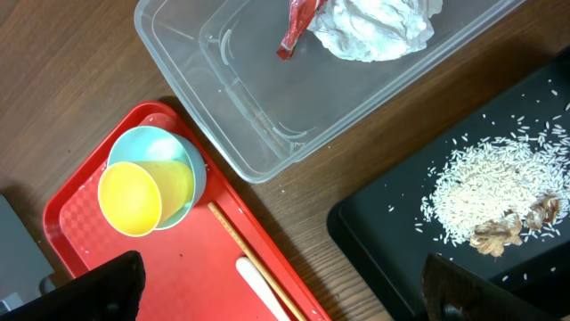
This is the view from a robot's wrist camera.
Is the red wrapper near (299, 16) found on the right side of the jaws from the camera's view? yes
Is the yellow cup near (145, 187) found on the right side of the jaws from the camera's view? no
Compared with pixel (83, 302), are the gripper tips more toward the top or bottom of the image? The gripper tips are closer to the top edge than pixel (83, 302).
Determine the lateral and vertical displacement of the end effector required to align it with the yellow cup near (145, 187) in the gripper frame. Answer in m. In gripper coordinates, pointing the fingers straight at the yellow cup near (145, 187) calls for a shift of 0.141 m to the left and 0.077 m down.
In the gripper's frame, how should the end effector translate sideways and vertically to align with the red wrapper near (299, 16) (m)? Go 0.015 m to the right and 0.082 m up.
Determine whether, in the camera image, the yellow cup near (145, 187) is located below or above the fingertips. In the camera image, the yellow cup near (145, 187) is above the fingertips.
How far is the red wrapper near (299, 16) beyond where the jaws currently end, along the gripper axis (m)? I'd say 0.243 m.
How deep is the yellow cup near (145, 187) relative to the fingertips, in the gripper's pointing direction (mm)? About 184 mm.
